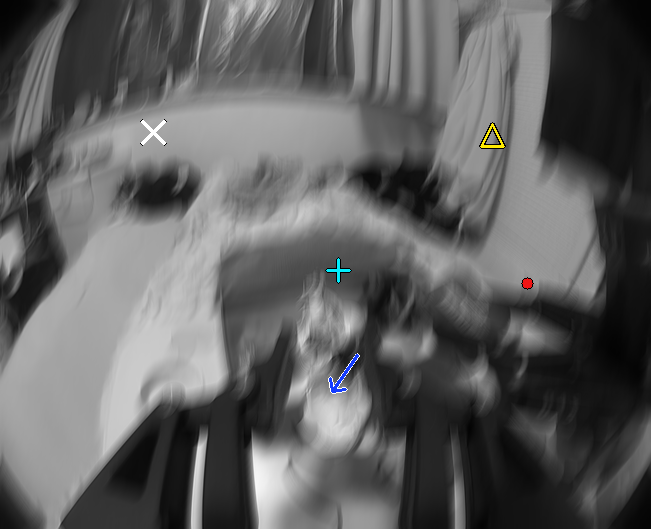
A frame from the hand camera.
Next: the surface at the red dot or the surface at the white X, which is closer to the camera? Going with the surface at the red dot.
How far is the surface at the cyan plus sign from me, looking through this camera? That's 374 mm.
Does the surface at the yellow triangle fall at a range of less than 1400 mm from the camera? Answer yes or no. Yes
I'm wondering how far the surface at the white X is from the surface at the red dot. Looks like 1928 mm.
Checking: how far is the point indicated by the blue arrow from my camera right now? Estimated at 99 mm.
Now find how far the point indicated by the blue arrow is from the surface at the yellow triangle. I get 1109 mm.
